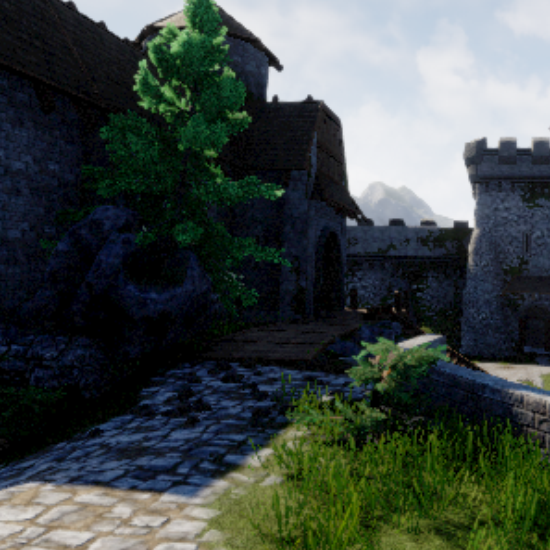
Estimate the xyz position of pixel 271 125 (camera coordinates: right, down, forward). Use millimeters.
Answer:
(15, -6220, 24798)

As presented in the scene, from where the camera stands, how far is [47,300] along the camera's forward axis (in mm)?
12802

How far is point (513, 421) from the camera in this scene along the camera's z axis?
22.3 ft

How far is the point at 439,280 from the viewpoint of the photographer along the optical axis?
161 feet

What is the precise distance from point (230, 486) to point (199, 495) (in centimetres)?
36

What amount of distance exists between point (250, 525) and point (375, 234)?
154 ft

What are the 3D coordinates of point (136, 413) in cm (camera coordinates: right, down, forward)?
(-198, 208, 961)

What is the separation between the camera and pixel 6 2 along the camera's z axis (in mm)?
14609

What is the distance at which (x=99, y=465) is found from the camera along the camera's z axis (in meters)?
6.89

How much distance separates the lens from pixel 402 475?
561cm

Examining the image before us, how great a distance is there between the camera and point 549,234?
141 feet

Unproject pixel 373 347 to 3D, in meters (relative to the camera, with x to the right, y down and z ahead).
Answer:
(1.22, 0.87, 7.08)

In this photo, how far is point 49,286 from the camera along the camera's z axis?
1285 centimetres

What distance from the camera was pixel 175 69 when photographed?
1507 centimetres

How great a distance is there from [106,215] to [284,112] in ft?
45.6

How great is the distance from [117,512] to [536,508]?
3.40 m

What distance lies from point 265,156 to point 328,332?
8.61 m

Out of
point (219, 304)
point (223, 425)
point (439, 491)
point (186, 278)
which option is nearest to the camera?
point (439, 491)

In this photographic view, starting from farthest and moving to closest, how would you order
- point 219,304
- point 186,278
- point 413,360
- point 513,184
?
1. point 513,184
2. point 219,304
3. point 186,278
4. point 413,360

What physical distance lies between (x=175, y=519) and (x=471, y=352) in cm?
4275

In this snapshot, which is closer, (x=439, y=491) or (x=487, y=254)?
(x=439, y=491)

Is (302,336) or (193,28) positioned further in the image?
(302,336)

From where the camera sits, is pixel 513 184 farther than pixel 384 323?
Yes
